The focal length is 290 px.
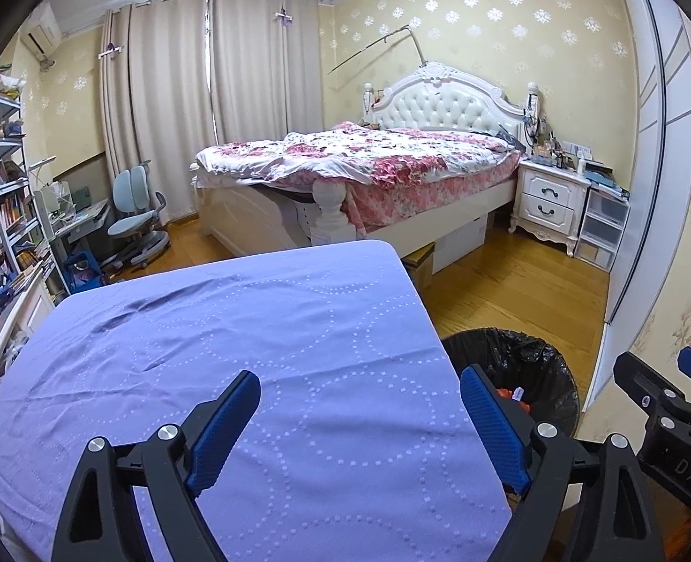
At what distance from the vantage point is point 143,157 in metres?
2.036

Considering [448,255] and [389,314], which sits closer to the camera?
[389,314]

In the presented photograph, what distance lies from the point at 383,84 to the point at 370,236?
2.600 m

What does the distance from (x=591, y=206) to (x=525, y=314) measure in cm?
104.4

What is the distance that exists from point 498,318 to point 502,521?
45.70 inches

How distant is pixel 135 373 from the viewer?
257 mm

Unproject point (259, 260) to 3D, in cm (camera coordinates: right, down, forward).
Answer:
(-13.8, -3.4, 45.1)

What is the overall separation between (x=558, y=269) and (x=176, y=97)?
3.434m

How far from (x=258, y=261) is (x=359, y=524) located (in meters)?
0.393

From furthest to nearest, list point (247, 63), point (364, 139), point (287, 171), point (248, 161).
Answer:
point (247, 63), point (364, 139), point (248, 161), point (287, 171)

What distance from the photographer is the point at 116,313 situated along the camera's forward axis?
0.352m

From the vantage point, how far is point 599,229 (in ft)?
4.396

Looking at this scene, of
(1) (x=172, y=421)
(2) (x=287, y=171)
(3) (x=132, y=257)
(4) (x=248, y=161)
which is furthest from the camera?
(3) (x=132, y=257)

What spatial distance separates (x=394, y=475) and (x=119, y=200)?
273.9 cm

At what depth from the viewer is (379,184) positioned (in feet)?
2.702

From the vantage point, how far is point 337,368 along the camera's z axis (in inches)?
9.98

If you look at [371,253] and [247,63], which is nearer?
[371,253]

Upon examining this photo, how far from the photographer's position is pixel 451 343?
1.474ft

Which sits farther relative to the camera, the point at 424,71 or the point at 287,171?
the point at 424,71

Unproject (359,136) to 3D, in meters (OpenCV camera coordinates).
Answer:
(0.090, -0.995, 1.809)

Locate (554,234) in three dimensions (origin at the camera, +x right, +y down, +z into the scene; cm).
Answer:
(143.1, -34.0, 158.1)

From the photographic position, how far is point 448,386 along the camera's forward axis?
0.220 m

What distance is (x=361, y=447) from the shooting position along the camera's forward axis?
186 mm
